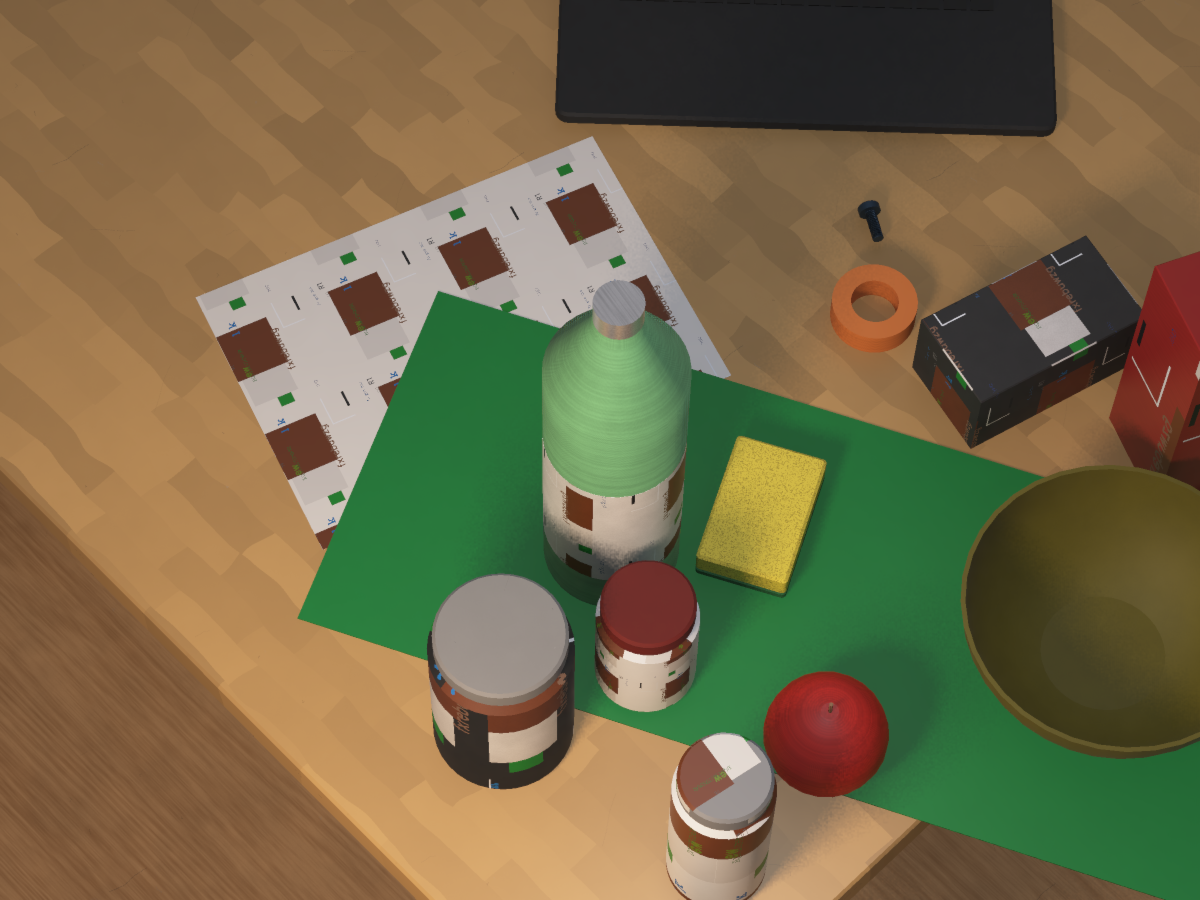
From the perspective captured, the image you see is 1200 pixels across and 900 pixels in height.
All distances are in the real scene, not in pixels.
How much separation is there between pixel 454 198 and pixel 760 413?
26.5 cm

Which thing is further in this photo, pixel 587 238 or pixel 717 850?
pixel 587 238

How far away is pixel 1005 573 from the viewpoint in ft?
7.090

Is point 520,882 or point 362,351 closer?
point 520,882

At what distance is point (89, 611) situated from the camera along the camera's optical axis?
2.947m

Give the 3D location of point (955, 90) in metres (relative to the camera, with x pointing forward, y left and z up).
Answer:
(2.354, -0.246, 0.249)

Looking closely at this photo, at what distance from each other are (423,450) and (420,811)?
253 millimetres

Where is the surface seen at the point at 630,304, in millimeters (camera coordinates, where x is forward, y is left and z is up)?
(1923, -17, 82)

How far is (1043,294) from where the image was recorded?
2217mm

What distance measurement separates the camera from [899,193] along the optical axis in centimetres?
232.8

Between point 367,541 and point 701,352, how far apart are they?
26.1 centimetres

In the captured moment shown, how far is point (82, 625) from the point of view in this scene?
2.941m

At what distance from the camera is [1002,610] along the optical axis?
2.159 m

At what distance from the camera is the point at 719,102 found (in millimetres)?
2347

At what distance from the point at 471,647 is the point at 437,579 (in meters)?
0.182

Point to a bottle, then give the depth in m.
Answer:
[613, 441], 1.978 m

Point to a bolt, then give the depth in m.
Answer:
[871, 218], 2.306 m

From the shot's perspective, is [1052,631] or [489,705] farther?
[1052,631]

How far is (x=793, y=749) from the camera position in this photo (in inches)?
81.47
